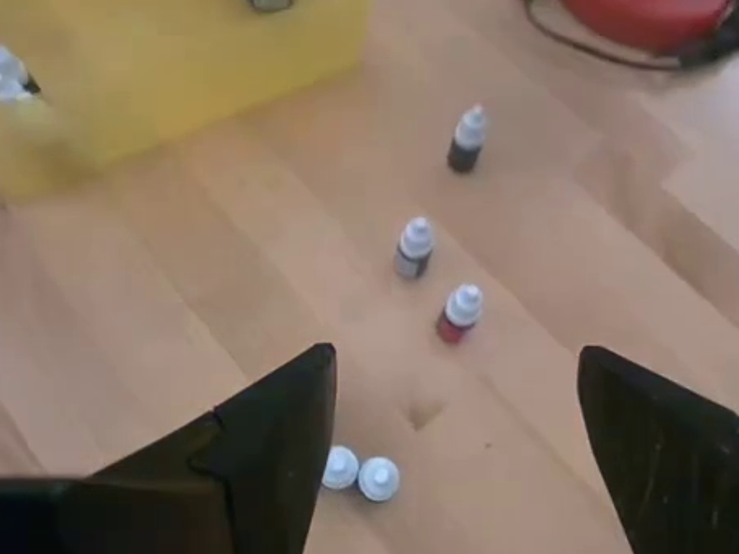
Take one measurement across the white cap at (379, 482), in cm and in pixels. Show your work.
True span: about 1.7 cm
Endpoints: (379, 457), (379, 501)
Span in the image = 501 - 457 = 44 px
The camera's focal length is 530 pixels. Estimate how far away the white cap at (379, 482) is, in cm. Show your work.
Depth = focal length * true span / span in the image = 530 * 1.7 / 44 = 20.5 cm
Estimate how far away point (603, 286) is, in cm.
31.8
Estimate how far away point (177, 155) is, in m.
0.33
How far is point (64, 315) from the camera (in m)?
0.28
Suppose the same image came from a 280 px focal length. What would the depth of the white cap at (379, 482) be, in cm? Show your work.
Depth = focal length * true span / span in the image = 280 * 1.7 / 44 = 10.8 cm
